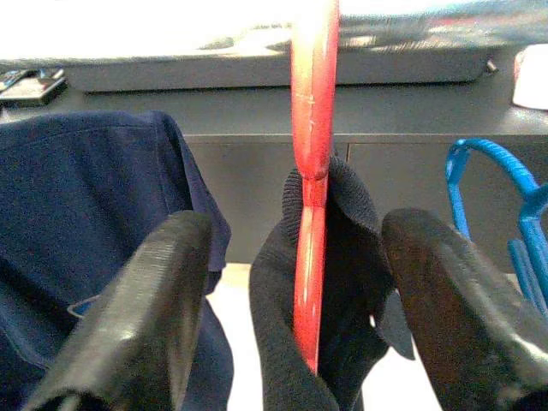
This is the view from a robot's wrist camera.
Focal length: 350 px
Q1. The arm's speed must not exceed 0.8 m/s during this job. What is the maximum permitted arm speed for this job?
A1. The maximum permitted arm speed is 0.8 m/s.

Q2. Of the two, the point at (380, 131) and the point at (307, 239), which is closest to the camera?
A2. the point at (307, 239)

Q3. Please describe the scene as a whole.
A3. Two blurred dark gripper fingers extend into the view on either side of a slender red object and some bunched black fabric. Navy fabric hangs on the left, and a blue looped object is visible on the right. Behind them are grey surfaces and a shiny, reflective form along the top of the view.

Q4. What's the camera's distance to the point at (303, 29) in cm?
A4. 7.6 centimeters

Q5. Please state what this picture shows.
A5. The picture shows a slender red object in front of bunched black fabric, between two blurred dark gripper fingers, with navy fabric to the left and a blue looped object to the right.

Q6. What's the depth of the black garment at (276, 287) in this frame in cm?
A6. 11.4 centimeters

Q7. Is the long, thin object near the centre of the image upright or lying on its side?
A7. Roughly upright.

